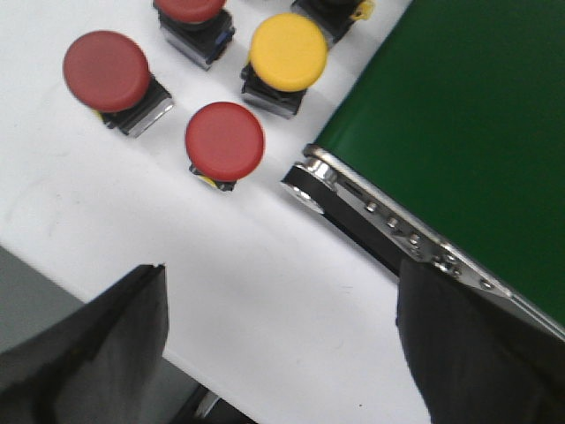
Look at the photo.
So that the arms' paths don't cross, which object should the left-hand arm in the image handle, the red button at (x=107, y=74) or the yellow button at (x=289, y=49)?
Answer: the red button
An arrow drawn on the photo from the yellow button at (x=289, y=49) to the red button at (x=107, y=74) points which way horizontally, left or right?
Answer: left
